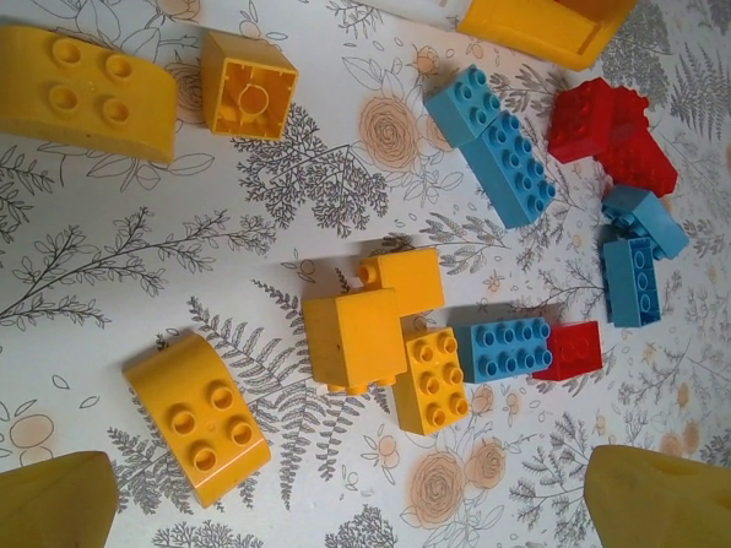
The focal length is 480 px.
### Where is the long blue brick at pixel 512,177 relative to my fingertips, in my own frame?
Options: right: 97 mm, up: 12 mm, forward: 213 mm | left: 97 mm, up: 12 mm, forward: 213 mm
right: 97 mm, up: 12 mm, forward: 213 mm

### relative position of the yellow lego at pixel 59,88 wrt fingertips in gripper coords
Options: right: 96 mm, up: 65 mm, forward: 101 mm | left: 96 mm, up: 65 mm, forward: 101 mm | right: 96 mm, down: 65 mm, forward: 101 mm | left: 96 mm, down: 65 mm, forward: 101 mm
left: 96 mm, up: 65 mm, forward: 101 mm

